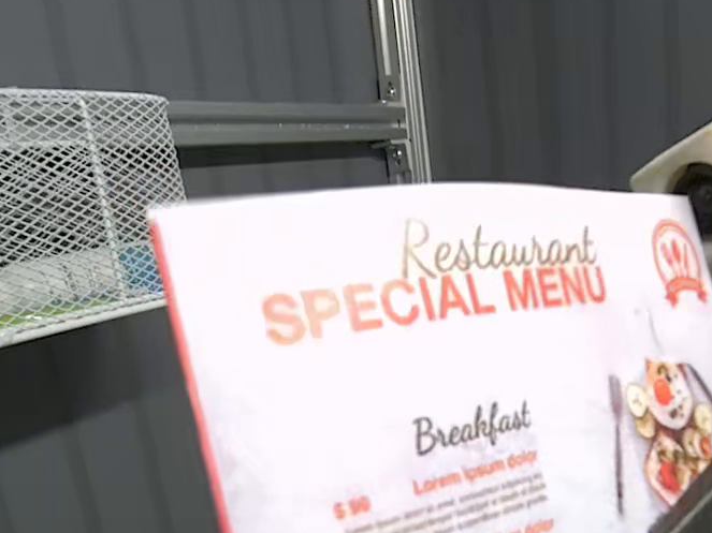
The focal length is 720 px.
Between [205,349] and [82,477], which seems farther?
[82,477]

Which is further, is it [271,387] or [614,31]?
[614,31]

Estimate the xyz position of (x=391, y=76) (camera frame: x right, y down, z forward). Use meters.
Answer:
(0.043, -0.179, 0.802)

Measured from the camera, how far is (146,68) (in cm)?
58.4

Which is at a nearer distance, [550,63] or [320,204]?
[320,204]

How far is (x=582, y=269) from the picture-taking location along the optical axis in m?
0.156

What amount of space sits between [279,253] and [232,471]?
34 mm

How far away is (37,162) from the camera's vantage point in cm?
39.4

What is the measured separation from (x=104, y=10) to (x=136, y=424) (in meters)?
0.272

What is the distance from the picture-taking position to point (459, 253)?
138 mm

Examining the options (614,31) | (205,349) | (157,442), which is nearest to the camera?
(205,349)

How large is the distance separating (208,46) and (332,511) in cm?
56.6

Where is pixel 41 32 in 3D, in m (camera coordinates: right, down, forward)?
(-0.195, -0.133, 0.522)

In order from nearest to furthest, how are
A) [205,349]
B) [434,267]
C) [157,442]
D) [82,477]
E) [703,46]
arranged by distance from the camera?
[205,349] < [434,267] < [82,477] < [157,442] < [703,46]

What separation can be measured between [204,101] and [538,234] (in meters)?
0.482

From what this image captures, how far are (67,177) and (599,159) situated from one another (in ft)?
1.592

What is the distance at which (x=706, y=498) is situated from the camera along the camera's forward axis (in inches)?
5.71

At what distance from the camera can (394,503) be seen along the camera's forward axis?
0.114 m

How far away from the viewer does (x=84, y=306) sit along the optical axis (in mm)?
396

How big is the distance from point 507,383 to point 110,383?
463mm

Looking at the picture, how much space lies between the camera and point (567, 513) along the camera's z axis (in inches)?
5.14

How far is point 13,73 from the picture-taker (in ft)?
1.655

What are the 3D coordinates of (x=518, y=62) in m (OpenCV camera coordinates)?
(0.164, -0.182, 0.738)
